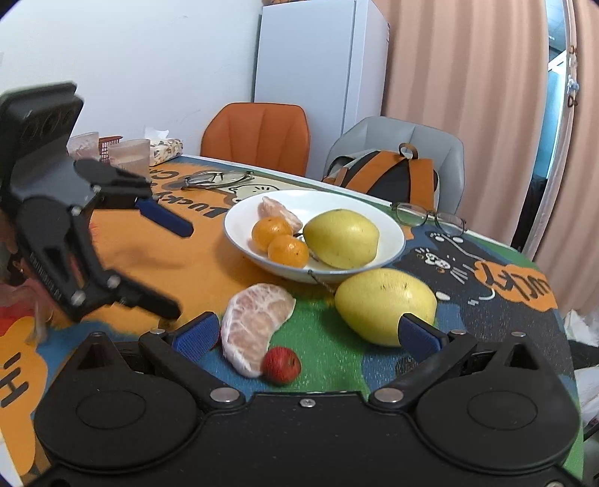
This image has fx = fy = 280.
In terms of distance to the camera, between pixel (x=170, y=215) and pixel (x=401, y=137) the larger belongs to pixel (x=401, y=137).
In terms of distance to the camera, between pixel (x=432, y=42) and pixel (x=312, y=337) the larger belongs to pixel (x=432, y=42).
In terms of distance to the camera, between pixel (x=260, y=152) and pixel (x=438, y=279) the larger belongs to pixel (x=260, y=152).
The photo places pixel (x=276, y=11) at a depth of 97.0 centimeters.
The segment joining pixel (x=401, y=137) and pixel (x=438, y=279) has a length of 70.8 centimeters.
